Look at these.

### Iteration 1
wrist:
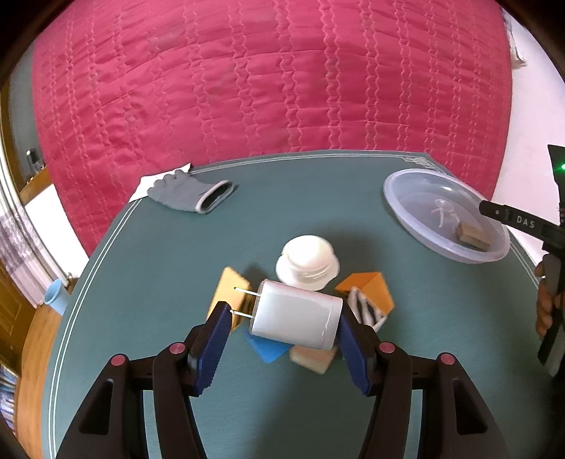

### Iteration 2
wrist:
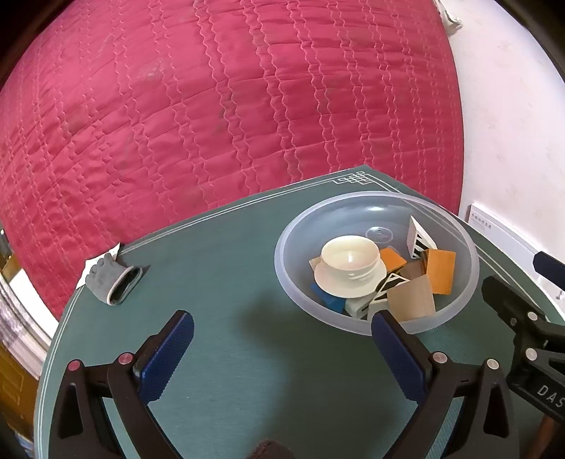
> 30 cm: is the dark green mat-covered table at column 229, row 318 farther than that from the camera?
No.
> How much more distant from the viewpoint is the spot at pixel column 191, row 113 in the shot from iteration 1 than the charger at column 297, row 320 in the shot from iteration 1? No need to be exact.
30 cm.
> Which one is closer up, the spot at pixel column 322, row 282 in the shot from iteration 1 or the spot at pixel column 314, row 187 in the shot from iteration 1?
The spot at pixel column 322, row 282 in the shot from iteration 1.
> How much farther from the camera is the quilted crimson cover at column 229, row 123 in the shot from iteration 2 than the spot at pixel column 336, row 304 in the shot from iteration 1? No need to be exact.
28 cm.
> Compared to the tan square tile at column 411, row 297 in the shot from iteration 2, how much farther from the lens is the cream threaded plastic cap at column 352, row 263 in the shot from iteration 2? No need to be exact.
3 cm.
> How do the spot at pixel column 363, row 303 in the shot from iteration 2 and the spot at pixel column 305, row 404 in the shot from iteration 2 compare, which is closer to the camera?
The spot at pixel column 305, row 404 in the shot from iteration 2.
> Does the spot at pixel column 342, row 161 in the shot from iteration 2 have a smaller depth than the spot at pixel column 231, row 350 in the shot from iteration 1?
No.
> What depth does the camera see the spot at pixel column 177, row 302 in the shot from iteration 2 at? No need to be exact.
25 cm.
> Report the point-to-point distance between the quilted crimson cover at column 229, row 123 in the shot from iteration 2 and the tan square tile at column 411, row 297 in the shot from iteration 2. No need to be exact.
43 cm.
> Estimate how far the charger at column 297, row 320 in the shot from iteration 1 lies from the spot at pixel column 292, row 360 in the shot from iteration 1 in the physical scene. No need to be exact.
8 cm.
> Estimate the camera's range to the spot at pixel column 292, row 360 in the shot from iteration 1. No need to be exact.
16 cm.
